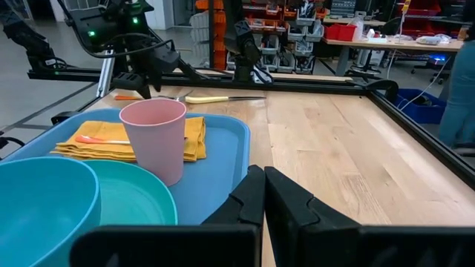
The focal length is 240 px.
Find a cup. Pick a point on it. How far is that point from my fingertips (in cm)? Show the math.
Where the fingertips would meet: at (261, 176), depth ≈ 10.9 cm
Cup: at (152, 117), depth ≈ 35.5 cm
Forward = object depth - fingertip depth = 35.5 - 10.9 = 24.6 cm
Right of the fingertips ≈ -13.7 cm
Down from the fingertips ≈ -4.5 cm
Distance = √(forward² + right² + down²) = √(24.6² + (-13.7)² + (-4.5)²) = 28.5 cm
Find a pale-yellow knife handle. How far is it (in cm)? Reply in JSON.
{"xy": [194, 100], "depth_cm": 61.3}
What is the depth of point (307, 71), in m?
2.346
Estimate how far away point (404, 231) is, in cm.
3.4
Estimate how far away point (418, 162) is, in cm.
42.8
